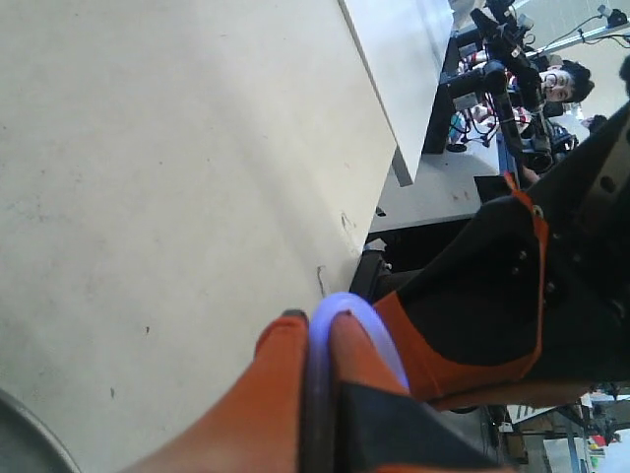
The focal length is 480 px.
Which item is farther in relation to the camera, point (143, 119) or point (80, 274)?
point (143, 119)

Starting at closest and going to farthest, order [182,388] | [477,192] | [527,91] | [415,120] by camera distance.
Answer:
[182,388]
[415,120]
[527,91]
[477,192]

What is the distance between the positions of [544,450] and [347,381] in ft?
18.575

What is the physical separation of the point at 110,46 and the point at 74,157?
3.53 inches

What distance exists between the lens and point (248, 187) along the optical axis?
423 mm

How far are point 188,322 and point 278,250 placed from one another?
13.4 cm

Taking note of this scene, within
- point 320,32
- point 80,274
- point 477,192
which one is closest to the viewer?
point 80,274

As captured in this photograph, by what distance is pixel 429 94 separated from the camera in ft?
4.041

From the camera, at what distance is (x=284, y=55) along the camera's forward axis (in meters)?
0.551

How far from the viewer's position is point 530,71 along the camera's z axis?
1.417 metres

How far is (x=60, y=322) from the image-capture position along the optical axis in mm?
245

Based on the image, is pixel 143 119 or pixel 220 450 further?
pixel 143 119

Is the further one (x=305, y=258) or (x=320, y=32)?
(x=320, y=32)

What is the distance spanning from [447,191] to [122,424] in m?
1.813

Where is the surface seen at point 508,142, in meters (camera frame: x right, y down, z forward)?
(0.646, -0.240, 1.614)

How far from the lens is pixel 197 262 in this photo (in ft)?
1.122

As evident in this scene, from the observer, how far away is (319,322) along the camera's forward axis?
105mm

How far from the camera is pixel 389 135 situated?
2.763ft

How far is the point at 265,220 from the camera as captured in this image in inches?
17.07

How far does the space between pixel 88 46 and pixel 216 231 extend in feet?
0.489

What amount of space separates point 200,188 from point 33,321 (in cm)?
15.7

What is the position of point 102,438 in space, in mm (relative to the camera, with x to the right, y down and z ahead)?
(-107, 113, 249)

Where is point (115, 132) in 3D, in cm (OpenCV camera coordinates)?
(-12.4, -5.2, 30.7)
